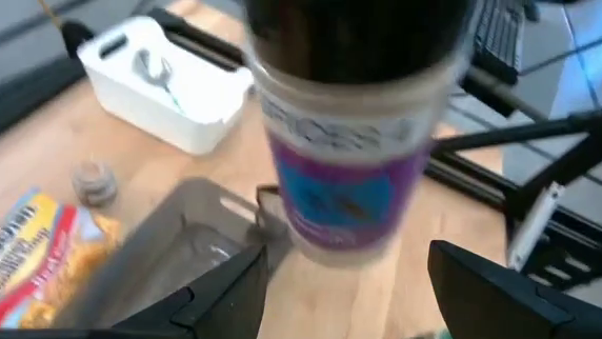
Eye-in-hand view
Cam view up-or-down from the gripper axis for the spice jar at (350,180)	Up
in-plane offset from the gripper's centerline to the yellow snack bag at (28,262)	10.8 inches left, 4.3 inches down
finger-to-small grey-capped jar at (95,181) gap	14.0 inches
gripper advance needed to reach the yellow snack bag at (28,262)	6.8 inches
